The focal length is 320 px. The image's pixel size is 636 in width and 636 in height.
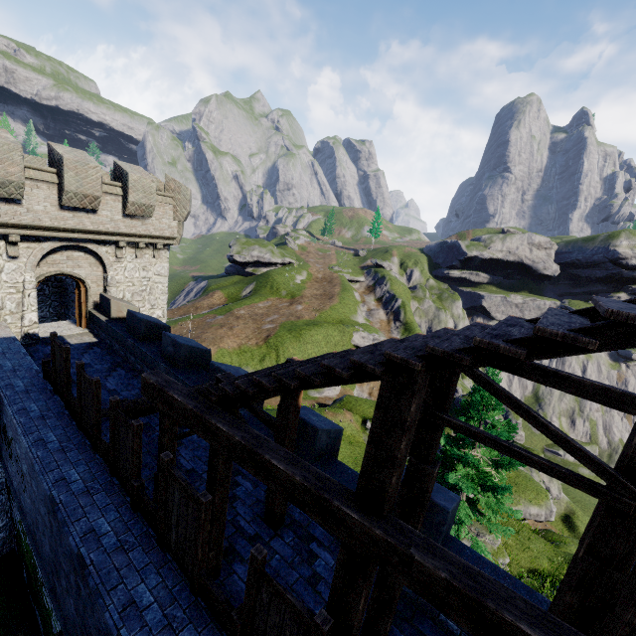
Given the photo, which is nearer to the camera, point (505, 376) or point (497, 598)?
point (497, 598)

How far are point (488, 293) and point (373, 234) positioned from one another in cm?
2944

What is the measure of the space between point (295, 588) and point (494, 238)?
7860 centimetres

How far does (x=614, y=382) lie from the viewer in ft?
211

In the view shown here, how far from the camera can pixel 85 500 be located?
574cm

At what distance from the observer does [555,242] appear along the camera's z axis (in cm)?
6969

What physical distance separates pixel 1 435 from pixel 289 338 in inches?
1230

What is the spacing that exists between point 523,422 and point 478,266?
33.2 meters

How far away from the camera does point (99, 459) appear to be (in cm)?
668

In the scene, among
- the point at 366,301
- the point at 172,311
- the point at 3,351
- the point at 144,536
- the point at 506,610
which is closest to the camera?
the point at 506,610

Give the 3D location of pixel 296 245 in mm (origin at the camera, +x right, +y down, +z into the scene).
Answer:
(-5043, -17006, 75062)

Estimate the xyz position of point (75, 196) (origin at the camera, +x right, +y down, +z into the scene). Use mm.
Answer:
(-9712, -4866, 12711)

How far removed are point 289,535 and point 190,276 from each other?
3005 inches

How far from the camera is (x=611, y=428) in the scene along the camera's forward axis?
61344 millimetres

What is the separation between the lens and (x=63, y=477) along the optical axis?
20.1 feet

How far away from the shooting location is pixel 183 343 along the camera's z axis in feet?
35.5

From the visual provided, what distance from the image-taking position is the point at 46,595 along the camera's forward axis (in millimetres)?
10039

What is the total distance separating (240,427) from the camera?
13.7 feet

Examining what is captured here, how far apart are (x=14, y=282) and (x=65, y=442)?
9.40 m

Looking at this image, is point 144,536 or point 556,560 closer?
point 144,536

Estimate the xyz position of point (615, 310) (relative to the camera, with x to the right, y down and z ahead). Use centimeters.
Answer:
(178, -4, 190)

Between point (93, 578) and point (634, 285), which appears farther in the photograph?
point (634, 285)

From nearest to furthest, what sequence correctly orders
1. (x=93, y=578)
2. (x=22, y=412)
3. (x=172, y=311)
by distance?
1. (x=93, y=578)
2. (x=22, y=412)
3. (x=172, y=311)
